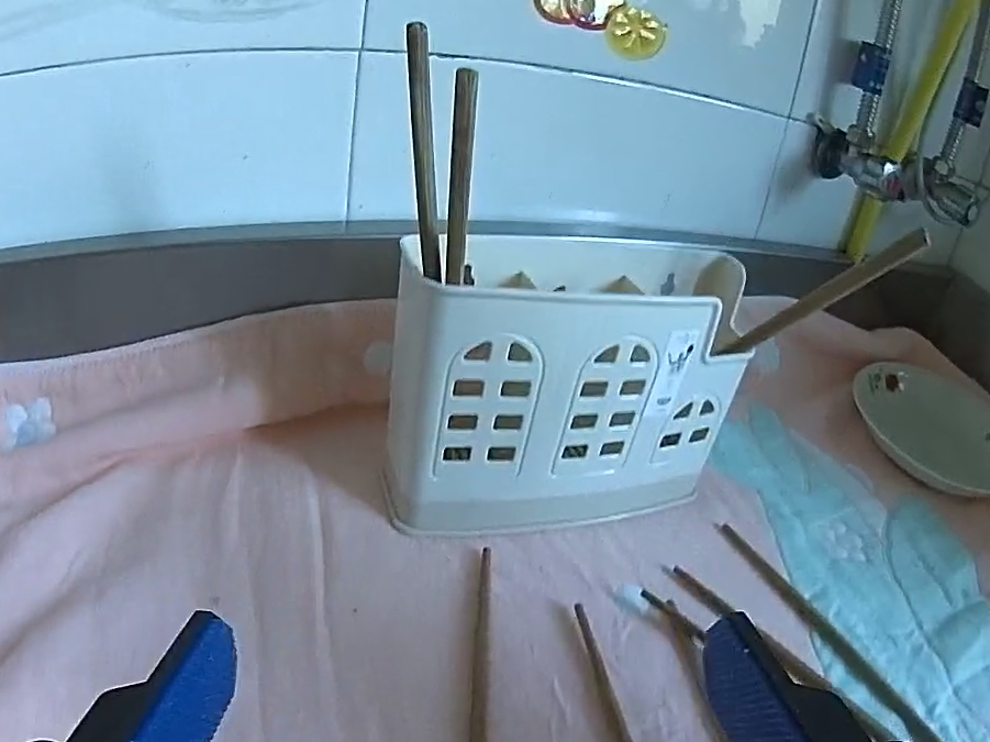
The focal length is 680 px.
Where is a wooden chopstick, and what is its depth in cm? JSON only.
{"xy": [849, 281], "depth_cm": 30.3}
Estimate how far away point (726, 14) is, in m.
0.378
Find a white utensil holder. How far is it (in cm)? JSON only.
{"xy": [563, 400], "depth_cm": 31.9}
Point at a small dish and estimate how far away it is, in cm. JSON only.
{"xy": [930, 425], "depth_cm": 50.8}
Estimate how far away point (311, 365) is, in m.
0.395
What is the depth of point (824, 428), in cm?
49.9
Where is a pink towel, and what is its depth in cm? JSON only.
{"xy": [92, 499], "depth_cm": 32.5}
